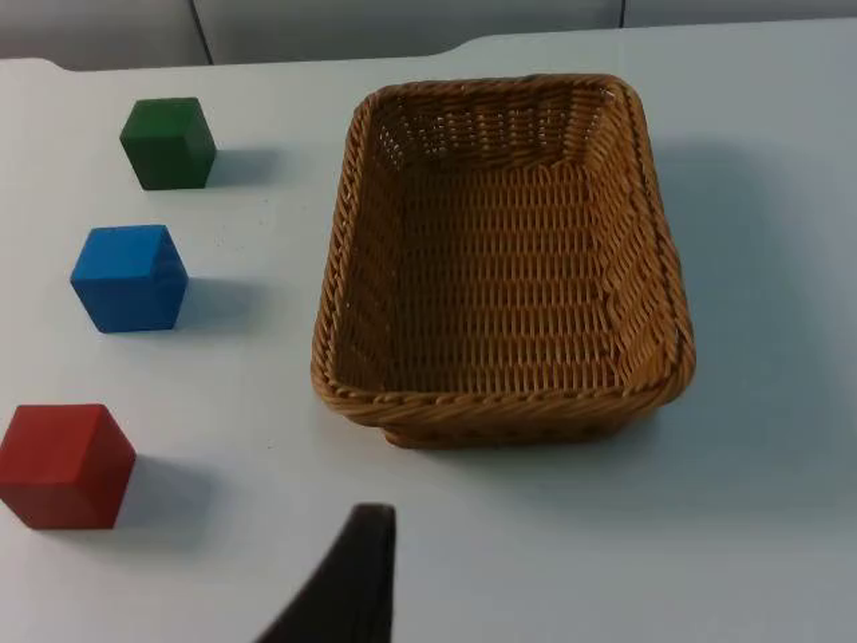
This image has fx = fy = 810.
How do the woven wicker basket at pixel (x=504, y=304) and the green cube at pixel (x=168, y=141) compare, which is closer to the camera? the woven wicker basket
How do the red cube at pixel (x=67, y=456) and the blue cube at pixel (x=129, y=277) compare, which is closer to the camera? the red cube
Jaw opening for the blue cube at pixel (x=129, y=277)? ~2.9 inches
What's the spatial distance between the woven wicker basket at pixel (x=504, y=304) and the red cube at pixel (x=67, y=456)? ~10.6 inches
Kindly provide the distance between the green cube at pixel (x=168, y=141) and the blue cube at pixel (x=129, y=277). ~5.9 inches
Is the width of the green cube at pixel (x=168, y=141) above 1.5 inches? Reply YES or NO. YES
